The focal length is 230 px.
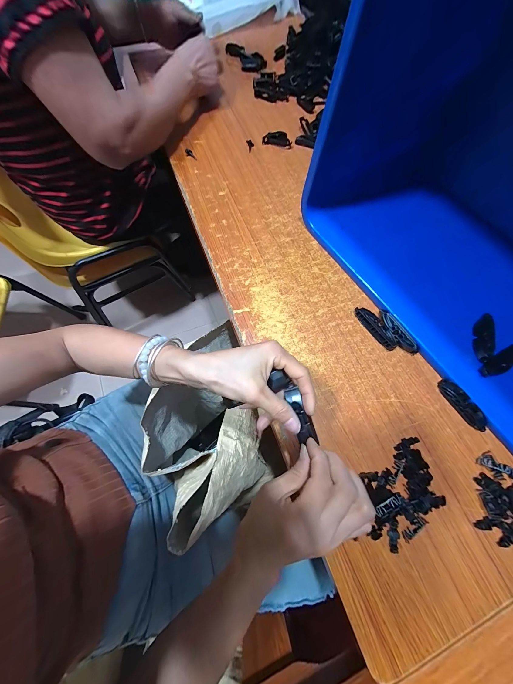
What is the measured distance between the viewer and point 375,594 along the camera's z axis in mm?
264

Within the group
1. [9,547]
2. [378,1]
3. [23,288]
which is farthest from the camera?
[23,288]

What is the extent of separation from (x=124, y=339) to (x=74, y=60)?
0.37 m

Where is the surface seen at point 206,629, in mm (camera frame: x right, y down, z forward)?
(-44, 251, 204)

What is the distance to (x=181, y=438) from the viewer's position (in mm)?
429

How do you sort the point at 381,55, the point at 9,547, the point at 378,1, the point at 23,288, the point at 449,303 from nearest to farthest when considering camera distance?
the point at 9,547 < the point at 378,1 < the point at 381,55 < the point at 449,303 < the point at 23,288

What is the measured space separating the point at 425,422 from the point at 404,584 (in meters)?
0.19

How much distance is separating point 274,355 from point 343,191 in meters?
0.37

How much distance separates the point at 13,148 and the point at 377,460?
2.503ft

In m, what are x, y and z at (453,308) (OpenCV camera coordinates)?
(0.448, -0.076, 0.532)

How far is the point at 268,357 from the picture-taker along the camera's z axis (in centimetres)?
21.7

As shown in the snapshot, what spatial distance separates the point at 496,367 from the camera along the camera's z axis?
328 millimetres

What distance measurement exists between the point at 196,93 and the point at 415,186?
0.50 metres

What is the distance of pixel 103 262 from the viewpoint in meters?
0.66

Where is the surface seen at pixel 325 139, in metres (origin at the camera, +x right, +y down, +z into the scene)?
(0.094, -0.279, 0.322)

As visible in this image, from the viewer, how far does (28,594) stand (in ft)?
0.58

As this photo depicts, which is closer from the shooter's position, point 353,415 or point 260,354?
point 260,354

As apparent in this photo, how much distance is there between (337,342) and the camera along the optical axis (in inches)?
14.55

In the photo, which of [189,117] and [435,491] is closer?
[435,491]

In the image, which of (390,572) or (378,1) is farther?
(390,572)

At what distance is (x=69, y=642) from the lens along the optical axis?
8.87 inches

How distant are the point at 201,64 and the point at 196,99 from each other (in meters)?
0.07

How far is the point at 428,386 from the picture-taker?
0.35 meters
